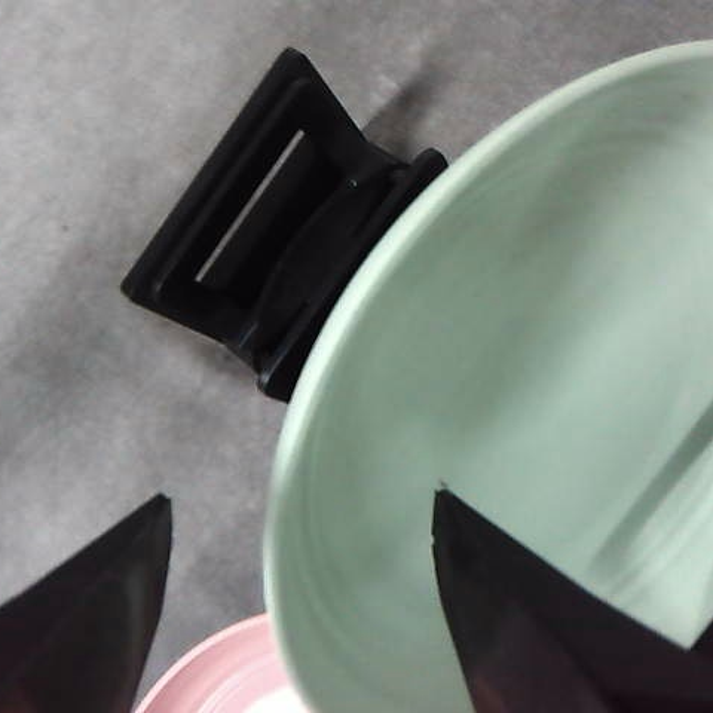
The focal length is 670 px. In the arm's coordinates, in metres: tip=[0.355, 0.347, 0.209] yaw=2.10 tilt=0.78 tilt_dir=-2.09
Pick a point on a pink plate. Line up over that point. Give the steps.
Pink plate: at (232, 675)
Spot straight below the gripper: (393, 525)
Error right in the picture: about -0.101 m
Error up in the picture: about -0.057 m
Picture right, in the arm's axes = (cos(yaw), sin(yaw)) = (cos(2.10), sin(2.10)) = (-0.505, 0.863)
Picture up, in the arm's axes = (-sin(yaw), cos(yaw)) = (-0.863, -0.505)
Move = error right * picture right + error up * picture up = -0.101 * (-0.505, 0.863) + (-0.057) * (-0.863, -0.505) = (0.100, -0.058) m
New position = tip + move = (0.355, 0.347) + (0.100, -0.058) = (0.455, 0.289) m
Distance to move = sqrt(0.100^2 + (-0.058)^2) = 0.116 m
Lined up before the move (within 0.02 m)? 0.116 >= 0.02, so no
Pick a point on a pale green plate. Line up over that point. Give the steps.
Pale green plate: at (542, 345)
Spot straight below the gripper: (393, 525)
Error right in the picture: about 0.037 m
Error up in the picture: about 0.048 m
Picture right, in the arm's axes = (cos(yaw), sin(yaw)) = (cos(2.10), sin(2.10)) = (-0.505, 0.863)
Picture up, in the arm's axes = (-sin(yaw), cos(yaw)) = (-0.863, -0.505)
Move = error right * picture right + error up * picture up = 0.037 * (-0.505, 0.863) + 0.048 * (-0.863, -0.505) = (-0.060, 0.008) m
New position = tip + move = (0.355, 0.347) + (-0.060, 0.008) = (0.295, 0.355) m
Distance to move = sqrt((-0.060)^2 + 0.008^2) = 0.061 m
Lined up before the move (within 0.02 m)? 0.061 >= 0.02, so no
